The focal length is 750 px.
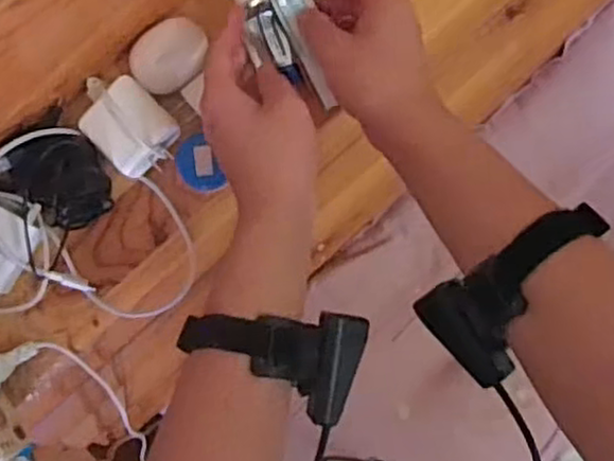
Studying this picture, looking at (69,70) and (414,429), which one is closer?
(69,70)

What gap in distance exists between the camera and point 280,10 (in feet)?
1.785

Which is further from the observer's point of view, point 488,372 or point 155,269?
point 155,269

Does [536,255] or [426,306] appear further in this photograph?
[426,306]

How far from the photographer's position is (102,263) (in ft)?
1.871

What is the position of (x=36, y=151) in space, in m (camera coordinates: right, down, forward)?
(-0.196, -0.058, 0.541)

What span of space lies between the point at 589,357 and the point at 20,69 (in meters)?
0.391

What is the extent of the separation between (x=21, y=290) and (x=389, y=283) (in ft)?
1.523

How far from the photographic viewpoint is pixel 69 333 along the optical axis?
0.570m

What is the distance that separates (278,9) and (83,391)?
0.356 meters

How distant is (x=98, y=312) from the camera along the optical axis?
0.569 meters

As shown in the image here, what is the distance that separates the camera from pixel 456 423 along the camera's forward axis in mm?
904

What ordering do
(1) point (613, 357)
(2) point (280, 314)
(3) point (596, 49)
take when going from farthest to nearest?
(3) point (596, 49) → (2) point (280, 314) → (1) point (613, 357)

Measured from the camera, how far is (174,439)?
41.8 centimetres

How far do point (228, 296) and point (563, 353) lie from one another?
0.188 m

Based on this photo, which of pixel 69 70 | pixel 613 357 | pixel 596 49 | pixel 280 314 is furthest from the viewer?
pixel 596 49

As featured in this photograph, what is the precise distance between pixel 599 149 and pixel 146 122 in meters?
0.577

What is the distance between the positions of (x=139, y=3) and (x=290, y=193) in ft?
0.637

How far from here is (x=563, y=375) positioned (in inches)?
15.55

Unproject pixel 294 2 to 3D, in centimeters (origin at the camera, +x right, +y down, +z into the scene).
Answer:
(-0.9, -16.2, 54.5)

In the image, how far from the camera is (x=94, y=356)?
611mm

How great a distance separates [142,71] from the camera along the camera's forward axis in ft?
1.819

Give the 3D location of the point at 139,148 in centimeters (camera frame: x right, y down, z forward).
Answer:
(-12.0, -5.8, 53.9)
